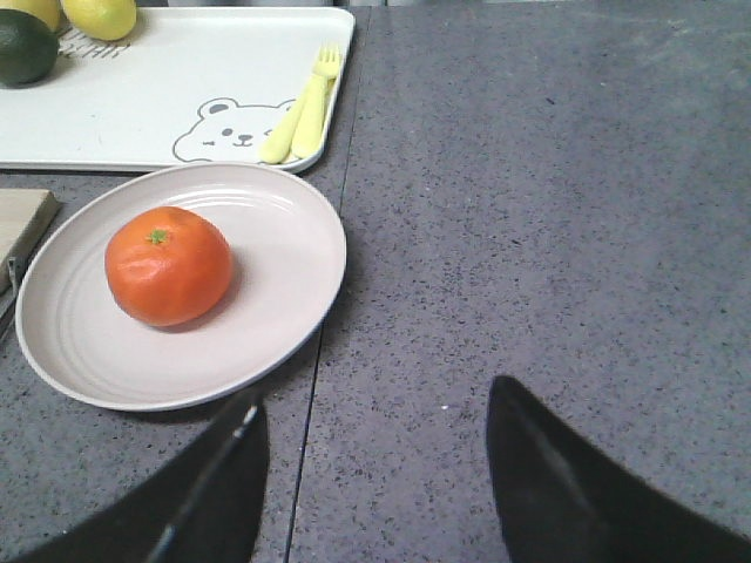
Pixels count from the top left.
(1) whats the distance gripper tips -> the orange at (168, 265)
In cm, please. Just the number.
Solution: 24.6
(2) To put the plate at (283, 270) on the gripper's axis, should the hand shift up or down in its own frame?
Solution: down
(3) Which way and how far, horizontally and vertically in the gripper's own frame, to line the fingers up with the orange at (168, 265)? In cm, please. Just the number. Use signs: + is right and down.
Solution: [-11.8, 4.2]
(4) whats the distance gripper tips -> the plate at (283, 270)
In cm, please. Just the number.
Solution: 26.6
